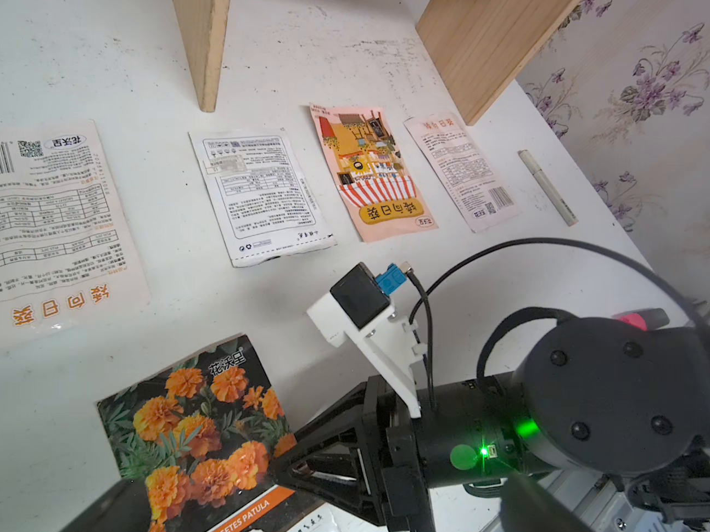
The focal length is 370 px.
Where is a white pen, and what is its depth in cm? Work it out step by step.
Location: (525, 153)
Edges: (522, 149), (574, 224)
Size in pixels = sqrt((574 - 522)^2 + (224 - 149)^2) = 91 px
Actual size ≈ 13.1 cm
Distance from the camera = focal length * actual size / size in pixels = 370 * 13.1 / 91 = 53.3 cm
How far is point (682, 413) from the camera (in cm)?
14.7
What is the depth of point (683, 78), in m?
0.570
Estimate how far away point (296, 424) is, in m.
0.292
